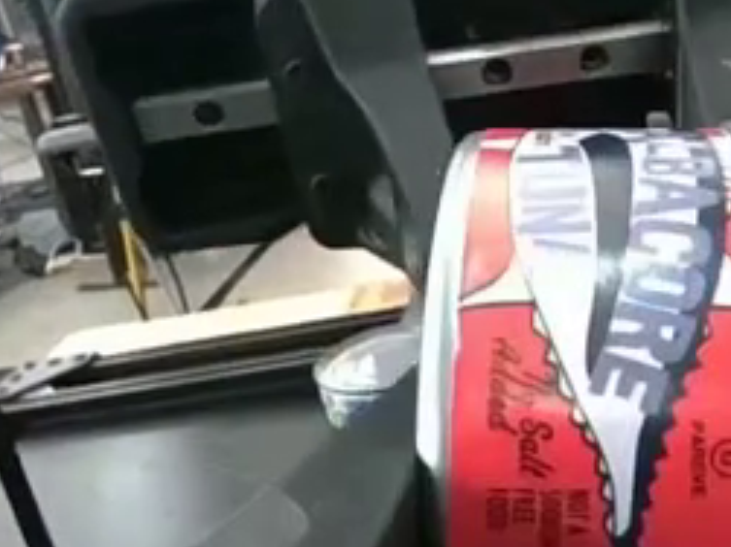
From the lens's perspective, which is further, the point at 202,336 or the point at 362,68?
the point at 202,336

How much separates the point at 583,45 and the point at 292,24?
56mm

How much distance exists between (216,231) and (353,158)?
0.051 metres

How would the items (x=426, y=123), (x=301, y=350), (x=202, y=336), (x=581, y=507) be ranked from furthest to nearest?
(x=202, y=336)
(x=301, y=350)
(x=426, y=123)
(x=581, y=507)

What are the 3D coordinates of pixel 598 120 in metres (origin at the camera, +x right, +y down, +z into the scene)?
(0.048, -0.032, 0.190)

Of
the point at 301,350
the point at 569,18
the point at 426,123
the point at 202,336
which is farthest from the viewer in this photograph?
the point at 202,336

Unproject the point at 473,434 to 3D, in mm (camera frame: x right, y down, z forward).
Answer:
(9, 14, 81)

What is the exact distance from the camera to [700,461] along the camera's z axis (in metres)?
0.077

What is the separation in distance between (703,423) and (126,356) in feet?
2.156

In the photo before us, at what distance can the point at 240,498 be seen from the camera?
509 millimetres

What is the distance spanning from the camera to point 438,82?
184 millimetres

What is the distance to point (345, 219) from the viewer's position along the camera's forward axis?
0.189m

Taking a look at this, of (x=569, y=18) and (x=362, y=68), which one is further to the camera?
(x=569, y=18)

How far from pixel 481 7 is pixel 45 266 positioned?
433.3 centimetres

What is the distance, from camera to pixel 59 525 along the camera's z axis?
1.751ft

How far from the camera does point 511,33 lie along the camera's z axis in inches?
7.47

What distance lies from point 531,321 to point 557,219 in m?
0.012

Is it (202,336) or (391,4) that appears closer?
(391,4)

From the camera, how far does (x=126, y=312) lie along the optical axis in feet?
11.581

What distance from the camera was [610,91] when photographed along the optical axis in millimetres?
187

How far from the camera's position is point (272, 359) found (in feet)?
2.121

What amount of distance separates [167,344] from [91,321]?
295.4cm

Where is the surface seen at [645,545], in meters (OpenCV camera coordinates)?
(0.023, 0.023, 0.076)
